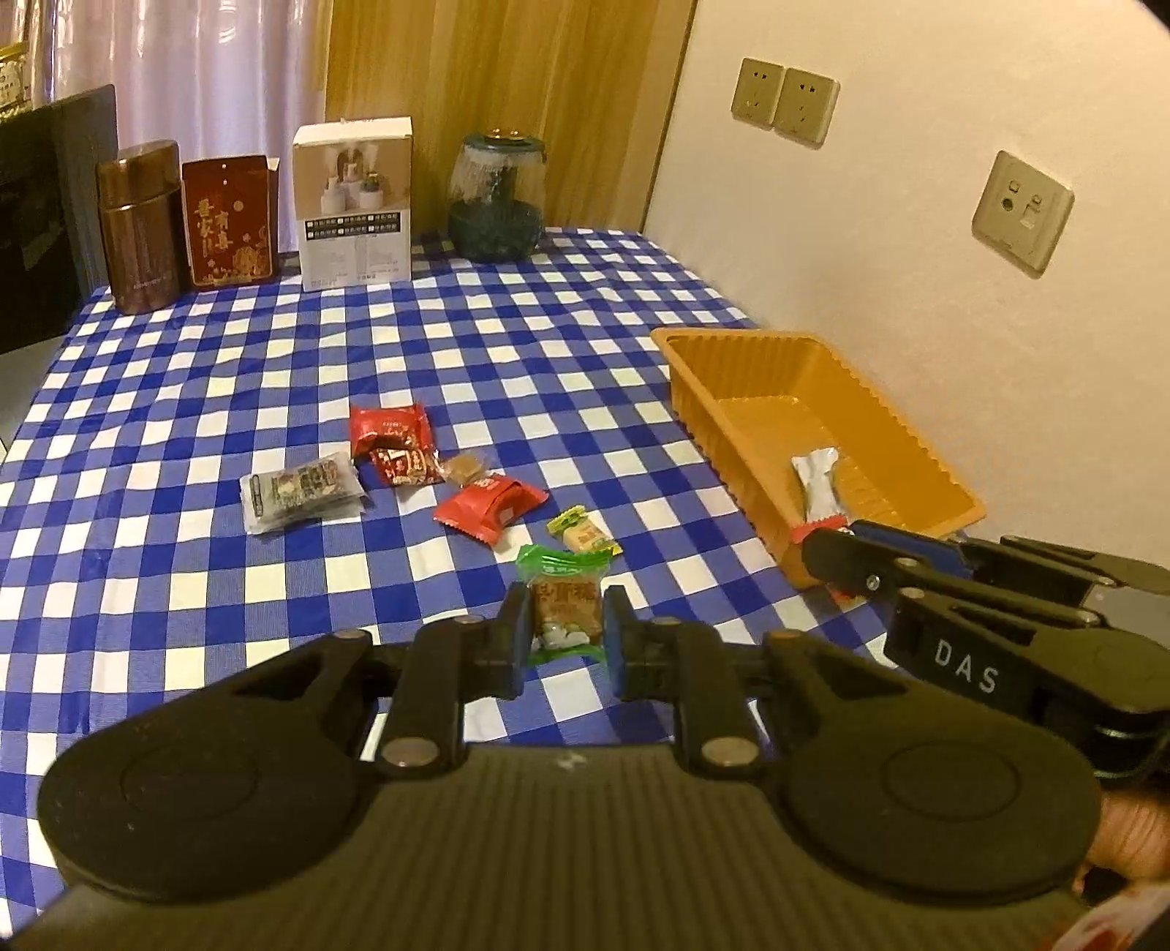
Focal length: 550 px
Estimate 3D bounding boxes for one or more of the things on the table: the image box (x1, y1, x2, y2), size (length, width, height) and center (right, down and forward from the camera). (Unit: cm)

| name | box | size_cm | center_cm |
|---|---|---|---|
| clear plastic snack packet | [240, 451, 365, 535] | [8.6, 4.1, 1.9] | [-19.3, 1.6, 33.7] |
| red candy packet | [433, 473, 549, 546] | [6.8, 4.3, 2.5] | [-6.2, 1.9, 36.3] |
| red candy packet | [350, 403, 435, 459] | [6.2, 4.0, 2.2] | [-14.8, -3.3, 39.6] |

